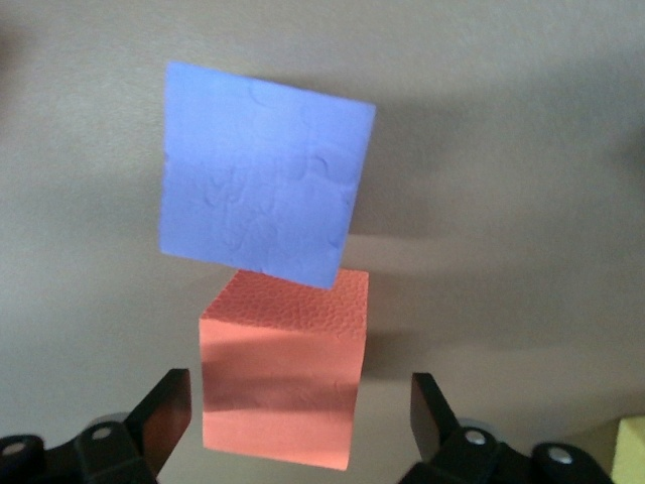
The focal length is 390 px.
With y measured upward from the image's bottom edge, which of the orange block seen at [283, 342] or the yellow block seen at [626, 441] comes first when sorting by y descending?
the orange block
If the orange block seen at [283, 342] were pushed toward the left edge of the photo, would it get horizontally farther from the yellow block seen at [626, 441]?
yes
If the arm jogs its gripper a bit to the left in the camera image, does that move it toward or away from the yellow block seen at [626, 441]?
away from
